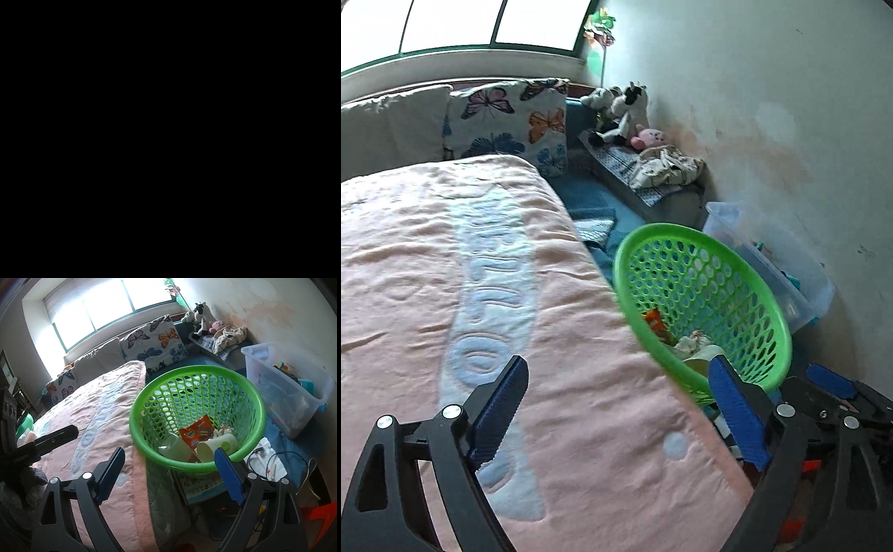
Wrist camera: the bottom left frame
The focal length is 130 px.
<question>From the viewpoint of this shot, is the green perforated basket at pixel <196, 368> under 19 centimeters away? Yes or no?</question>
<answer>no</answer>
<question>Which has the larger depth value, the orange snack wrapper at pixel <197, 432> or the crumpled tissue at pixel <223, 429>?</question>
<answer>orange snack wrapper</answer>
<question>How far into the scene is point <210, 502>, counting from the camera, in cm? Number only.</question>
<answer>33.4</answer>
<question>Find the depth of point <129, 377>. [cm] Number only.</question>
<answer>42.3</answer>
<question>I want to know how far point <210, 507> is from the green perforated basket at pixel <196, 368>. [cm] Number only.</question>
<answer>42.6</answer>
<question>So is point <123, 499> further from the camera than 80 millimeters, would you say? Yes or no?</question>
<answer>yes</answer>
